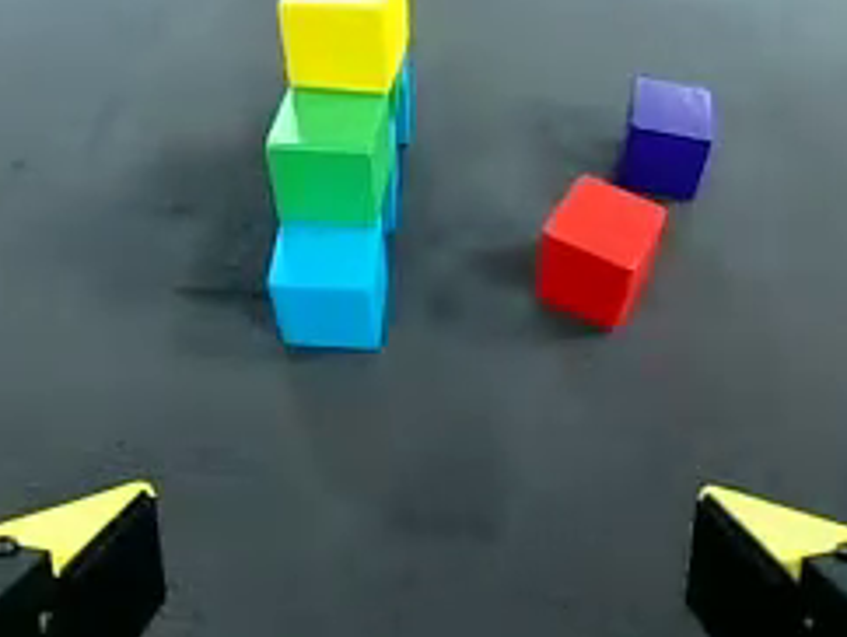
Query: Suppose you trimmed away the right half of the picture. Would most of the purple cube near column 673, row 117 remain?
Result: No.
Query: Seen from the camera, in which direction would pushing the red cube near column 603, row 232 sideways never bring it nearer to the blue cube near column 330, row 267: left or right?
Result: Right.
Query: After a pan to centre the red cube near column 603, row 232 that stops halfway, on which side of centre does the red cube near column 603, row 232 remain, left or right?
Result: Right.
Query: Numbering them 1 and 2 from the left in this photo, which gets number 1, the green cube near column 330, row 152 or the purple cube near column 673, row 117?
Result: The green cube.
